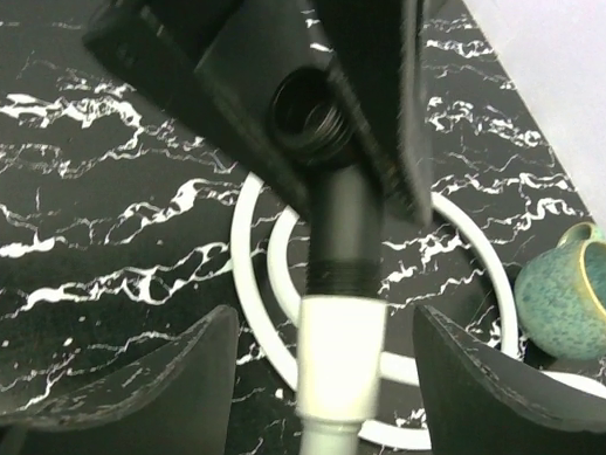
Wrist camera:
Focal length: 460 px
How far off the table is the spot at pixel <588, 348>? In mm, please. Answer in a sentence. Measured up from the table, the spot at pixel <588, 348> is at 52 mm.
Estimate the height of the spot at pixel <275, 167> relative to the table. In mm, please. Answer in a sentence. The spot at pixel <275, 167> is 207 mm above the table.
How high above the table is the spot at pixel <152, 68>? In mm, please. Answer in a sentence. Measured up from the table, the spot at pixel <152, 68> is at 217 mm.
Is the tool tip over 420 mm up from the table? no
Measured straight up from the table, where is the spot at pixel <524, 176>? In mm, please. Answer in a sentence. The spot at pixel <524, 176> is 0 mm above the table.
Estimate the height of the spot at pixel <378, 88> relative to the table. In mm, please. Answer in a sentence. The spot at pixel <378, 88> is 243 mm above the table.
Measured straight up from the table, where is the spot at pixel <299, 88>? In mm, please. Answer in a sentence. Relative to the table, the height of the spot at pixel <299, 88> is 221 mm.
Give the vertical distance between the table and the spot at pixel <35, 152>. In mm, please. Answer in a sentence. The spot at pixel <35, 152> is 0 mm above the table.
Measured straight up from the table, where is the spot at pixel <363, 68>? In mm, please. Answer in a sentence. The spot at pixel <363, 68> is 245 mm above the table.
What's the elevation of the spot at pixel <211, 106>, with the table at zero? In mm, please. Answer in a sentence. The spot at pixel <211, 106> is 215 mm above the table.
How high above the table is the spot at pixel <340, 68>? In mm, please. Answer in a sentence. Relative to the table, the height of the spot at pixel <340, 68> is 242 mm.
